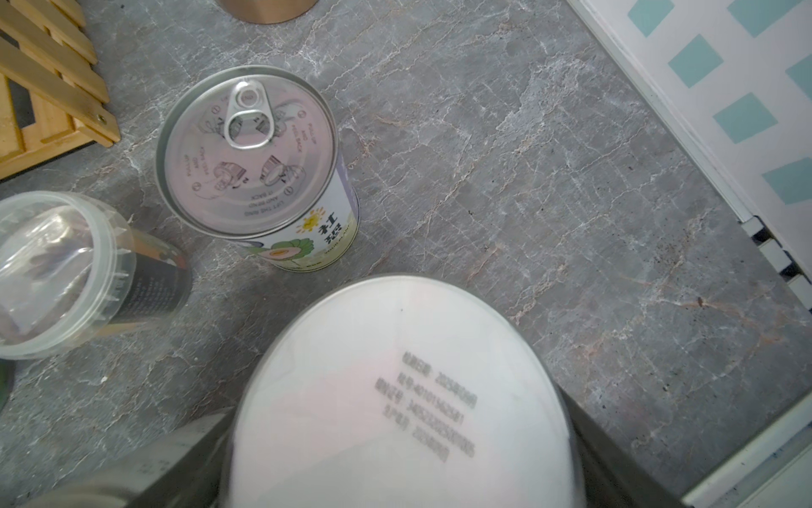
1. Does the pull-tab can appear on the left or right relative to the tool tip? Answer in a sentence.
Relative to the gripper, the pull-tab can is on the left.
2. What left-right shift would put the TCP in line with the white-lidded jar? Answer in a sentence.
The arm's lateral step to align the jaws with the white-lidded jar is 0.3 cm to the left.
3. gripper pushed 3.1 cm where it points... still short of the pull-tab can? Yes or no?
yes
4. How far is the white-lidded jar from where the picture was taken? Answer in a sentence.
The distance from the camera to the white-lidded jar is 6.7 cm.
